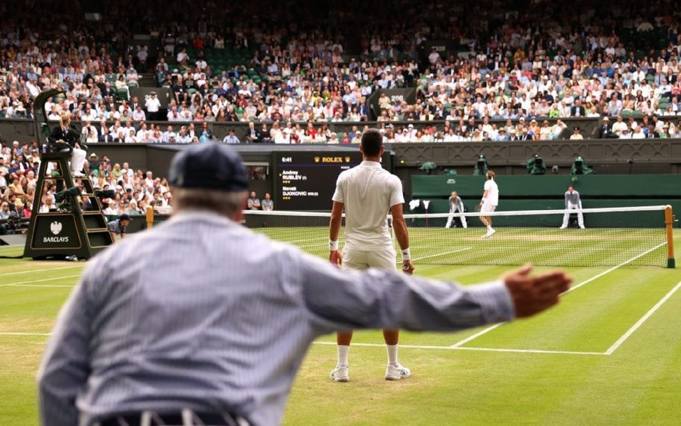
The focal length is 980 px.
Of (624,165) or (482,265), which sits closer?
(482,265)

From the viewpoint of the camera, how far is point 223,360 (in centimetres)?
291

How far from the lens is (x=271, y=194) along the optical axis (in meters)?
39.3

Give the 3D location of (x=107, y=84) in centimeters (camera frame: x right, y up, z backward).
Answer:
(-1037, 571, -4372)

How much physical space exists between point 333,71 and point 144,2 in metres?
12.6

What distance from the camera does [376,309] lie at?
124 inches

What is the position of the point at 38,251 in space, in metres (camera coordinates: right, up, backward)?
(-7.55, -0.96, -24.53)

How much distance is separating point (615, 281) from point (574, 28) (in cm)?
3371

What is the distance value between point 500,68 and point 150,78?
16654 mm

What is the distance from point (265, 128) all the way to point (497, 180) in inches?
410

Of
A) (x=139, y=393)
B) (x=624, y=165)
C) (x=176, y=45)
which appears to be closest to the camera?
(x=139, y=393)

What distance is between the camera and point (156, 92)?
44375mm

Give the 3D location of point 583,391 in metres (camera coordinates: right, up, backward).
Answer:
(2.17, -1.59, -8.80)

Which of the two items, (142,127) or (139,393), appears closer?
(139,393)

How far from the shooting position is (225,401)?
9.48ft

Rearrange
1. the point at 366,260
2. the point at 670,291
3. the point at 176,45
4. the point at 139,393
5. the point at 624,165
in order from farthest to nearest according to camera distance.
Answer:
the point at 176,45 > the point at 624,165 > the point at 670,291 > the point at 366,260 > the point at 139,393

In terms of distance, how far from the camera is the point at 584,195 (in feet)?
126

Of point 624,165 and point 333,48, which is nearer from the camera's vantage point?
point 624,165

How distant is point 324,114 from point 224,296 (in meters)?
41.4

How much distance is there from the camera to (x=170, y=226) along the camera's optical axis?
3109mm

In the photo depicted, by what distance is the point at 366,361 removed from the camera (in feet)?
34.6

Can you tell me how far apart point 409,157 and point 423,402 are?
3325cm

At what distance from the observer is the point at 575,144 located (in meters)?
38.7
